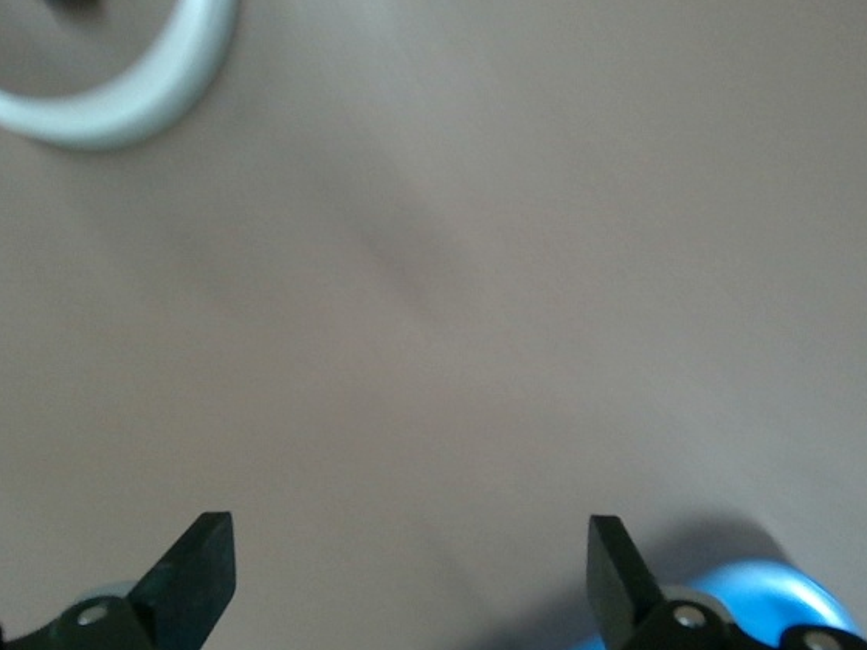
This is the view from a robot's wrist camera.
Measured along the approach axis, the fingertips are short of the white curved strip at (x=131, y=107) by 0.135 meters.
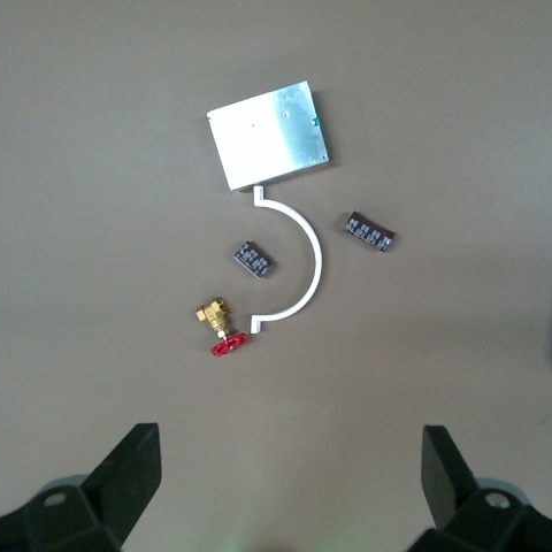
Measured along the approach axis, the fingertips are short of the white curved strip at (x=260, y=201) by 0.423 meters.
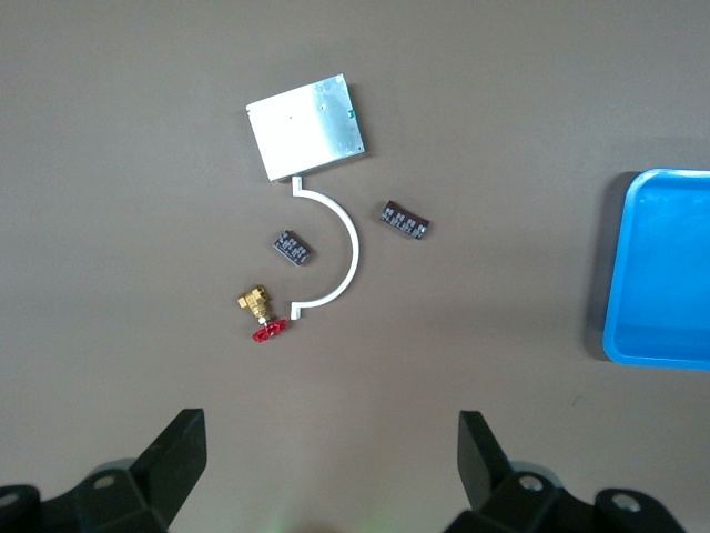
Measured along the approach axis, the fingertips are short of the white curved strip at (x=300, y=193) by 0.422 meters.
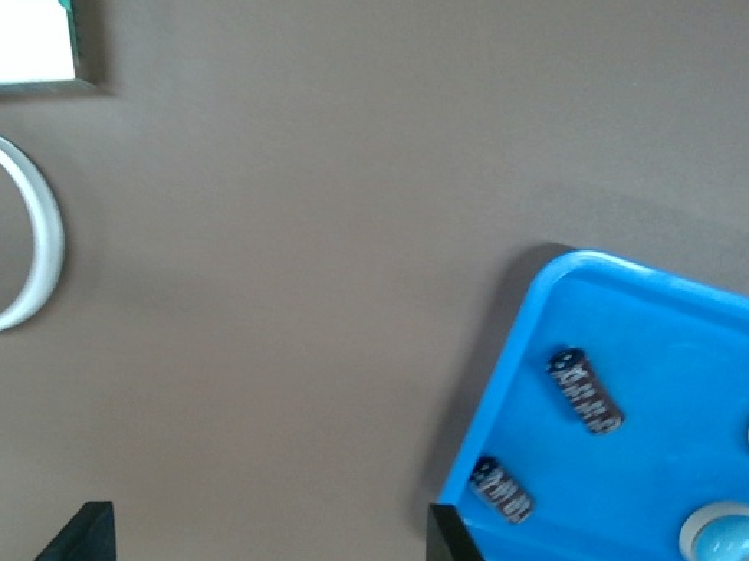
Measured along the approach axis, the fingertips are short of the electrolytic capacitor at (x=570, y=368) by 0.230 meters.
